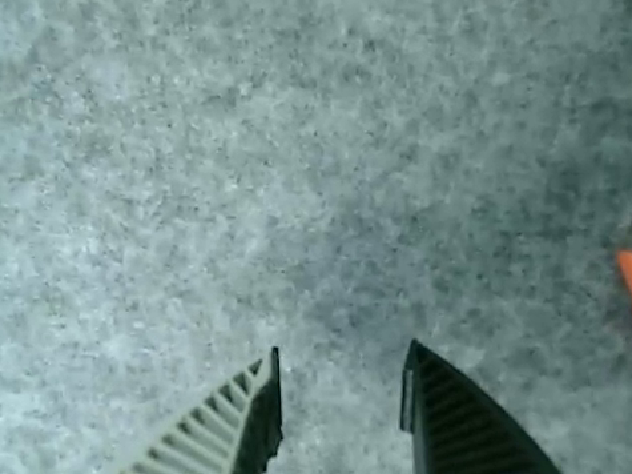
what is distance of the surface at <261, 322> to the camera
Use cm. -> approximately 14.2cm
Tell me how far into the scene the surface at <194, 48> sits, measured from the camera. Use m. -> approximately 0.136m
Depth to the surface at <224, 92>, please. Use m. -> approximately 0.136m
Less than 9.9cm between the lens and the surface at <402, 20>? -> no
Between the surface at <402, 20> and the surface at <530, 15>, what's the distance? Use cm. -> approximately 2.6cm
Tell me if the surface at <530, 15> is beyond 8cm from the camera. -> yes
